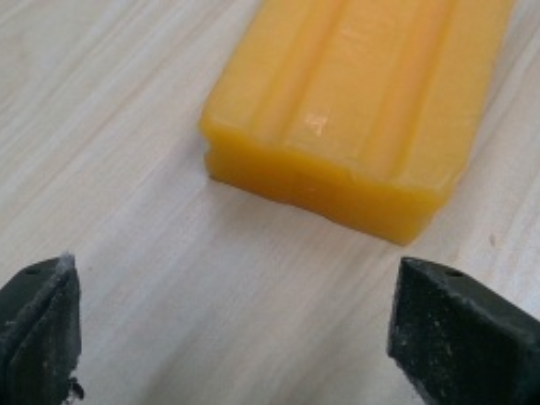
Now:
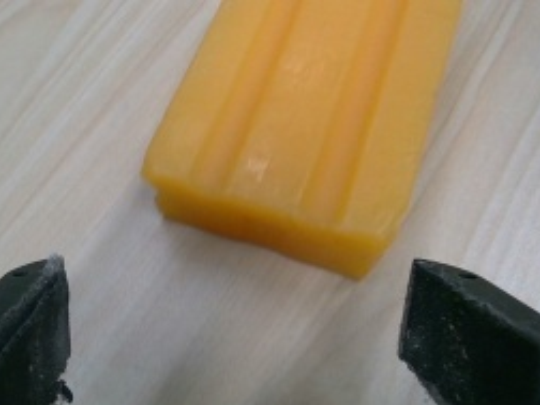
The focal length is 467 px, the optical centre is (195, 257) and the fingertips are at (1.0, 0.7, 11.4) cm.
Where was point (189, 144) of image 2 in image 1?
[248, 97]
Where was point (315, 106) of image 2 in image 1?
[374, 69]
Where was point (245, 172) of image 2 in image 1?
[304, 126]
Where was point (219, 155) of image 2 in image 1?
[278, 109]
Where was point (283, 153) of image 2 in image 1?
[342, 110]
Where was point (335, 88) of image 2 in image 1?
[393, 53]
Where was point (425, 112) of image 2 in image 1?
[484, 78]
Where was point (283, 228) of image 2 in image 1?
[338, 184]
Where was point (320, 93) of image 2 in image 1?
[378, 56]
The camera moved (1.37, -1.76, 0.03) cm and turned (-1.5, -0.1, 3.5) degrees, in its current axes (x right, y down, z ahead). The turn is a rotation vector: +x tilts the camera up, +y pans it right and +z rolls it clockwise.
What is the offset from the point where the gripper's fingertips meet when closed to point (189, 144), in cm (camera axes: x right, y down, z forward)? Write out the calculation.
Match in image 1: (248, 97)
Lens distortion: small
With the camera's turn undone = (248, 97) rotated by (1.5, 0.1, -3.5) degrees = (239, 80)
Disparity in y = 80 - 144 = -64 px
Pixels from centre = 80 - 257 = -177 px
Depth = (focal length * move down - pixels from centre * move ahead) / disparity = (467 * (-1.76) - (-177) * 0.03) / (-64) = (-821.92 - (-5.31)) / (-64) = -816.61 / (-64) = 12.8 cm
Right of the camera = (x - centre x) * depth / focal length = (189 - 195) * 12.8 / 467 = -0.2 cm
Down from the camera = (y - centre y) * depth / focal length = (144 - 257) * 12.8 / 467 = -3.1 cm
From the fingertips = (right, down, depth) - fingertips = (-0.2, -3.1, 12.8) - (1.0, 0.7, 11.4) = (-1.2, -3.8, 1.4) cm
Between the fingers? no
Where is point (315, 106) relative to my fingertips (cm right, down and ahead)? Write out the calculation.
Match in image 1: (374, 69)
Lens distortion: small
With the camera's turn undone = (374, 69) rotated by (1.5, 0.1, -3.5) degrees = (365, 44)
Disparity in y = 44 - 106 = -62 px
Pixels from centre = 44 - 257 = -213 px
Depth = (focal length * move down - pixels from centre * move ahead) / disparity = (467 * (-1.76) - (-213) * 0.03) / (-62) = (-821.92 - (-6.39)) / (-62) = -815.53 / (-62) = 13.2 cm
Right of the camera = (x - centre x) * depth / focal length = (315 - 195) * 13.2 / 467 = 3.4 cm
Down from the camera = (y - centre y) * depth / focal length = (106 - 257) * 13.2 / 467 = -4.3 cm
From the fingertips = (right, down, depth) - fingertips = (3.4, -4.3, 13.2) - (1.0, 0.7, 11.4) = (2.4, -5.0, 1.8) cm
Between the fingers? no
